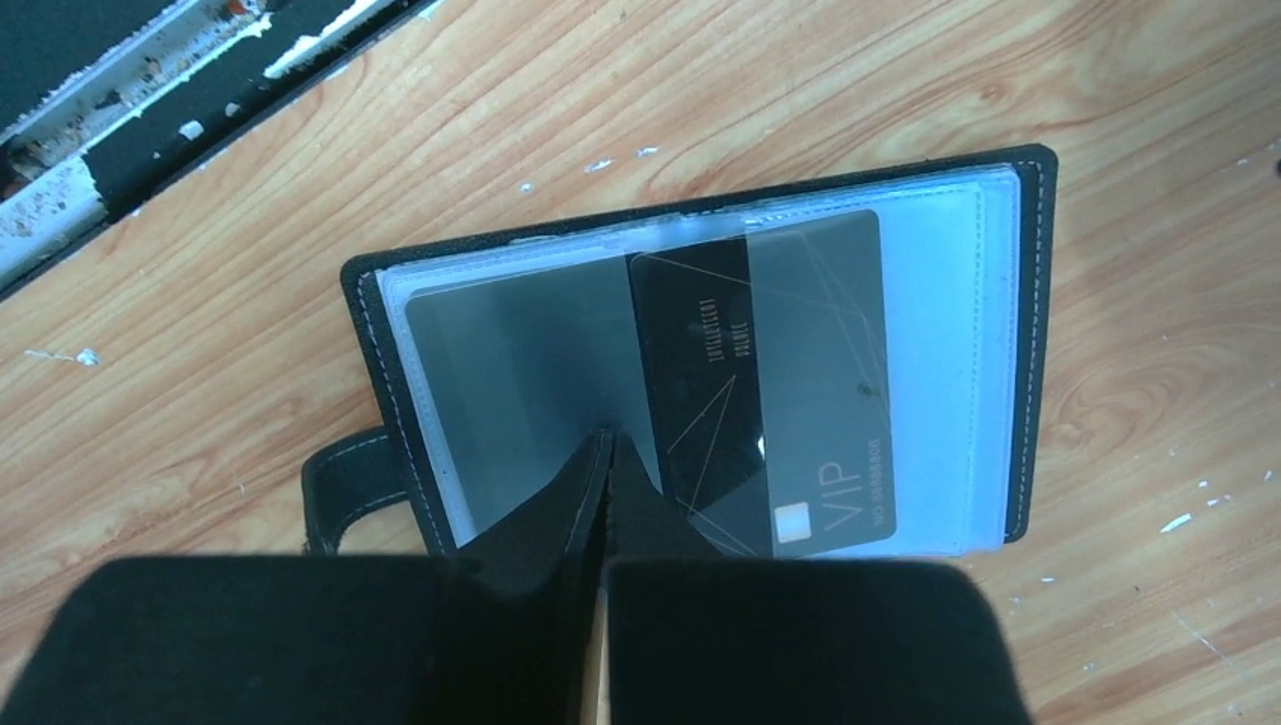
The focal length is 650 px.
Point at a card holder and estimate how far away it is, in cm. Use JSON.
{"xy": [855, 283], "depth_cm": 14.2}
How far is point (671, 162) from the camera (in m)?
0.142
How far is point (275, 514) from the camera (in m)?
0.168
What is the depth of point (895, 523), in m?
0.165
